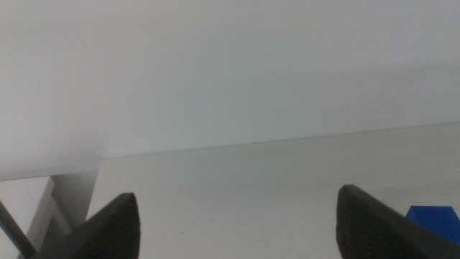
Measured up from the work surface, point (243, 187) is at 0.0 cm.
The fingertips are 39.8 cm off the work surface.
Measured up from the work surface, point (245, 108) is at 10.0 cm.
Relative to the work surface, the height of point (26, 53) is 25.7 cm.
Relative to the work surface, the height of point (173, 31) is 27.3 cm.
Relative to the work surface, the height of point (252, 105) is 10.7 cm.
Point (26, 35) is 28.8 cm above the work surface.
